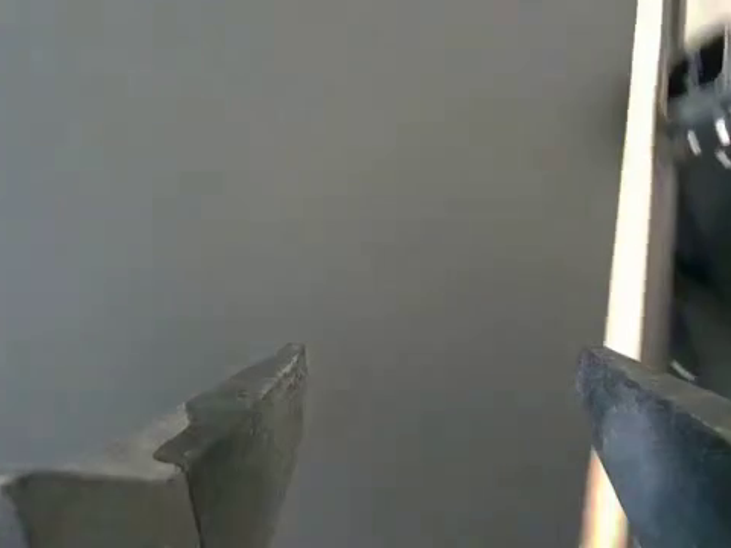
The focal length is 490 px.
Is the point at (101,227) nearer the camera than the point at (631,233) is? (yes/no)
Yes.
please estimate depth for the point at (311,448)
Its depth is about 24.7 cm.
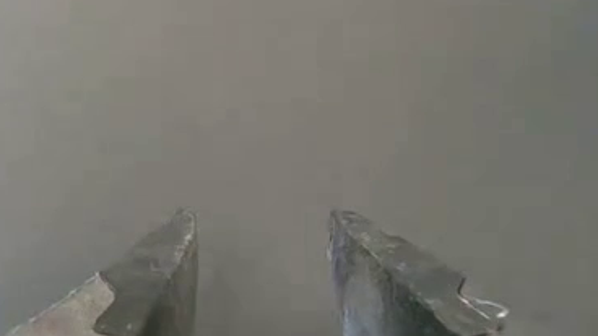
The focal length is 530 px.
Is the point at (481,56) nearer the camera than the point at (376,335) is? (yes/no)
No.
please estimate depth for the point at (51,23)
Its depth is about 20.0 cm.
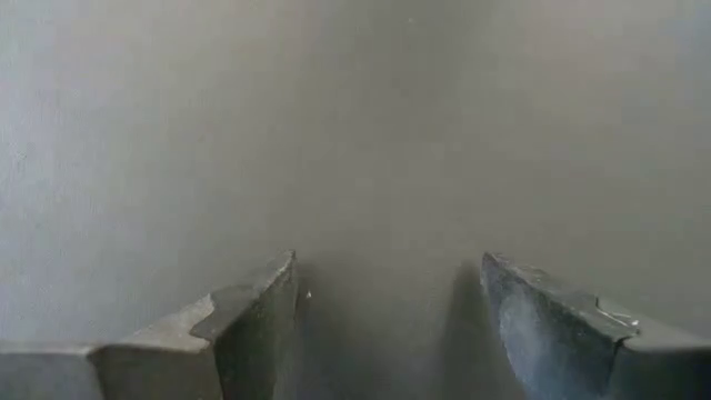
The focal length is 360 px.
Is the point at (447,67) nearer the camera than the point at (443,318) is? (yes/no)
No.
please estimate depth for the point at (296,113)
Its depth is about 13.0 cm.
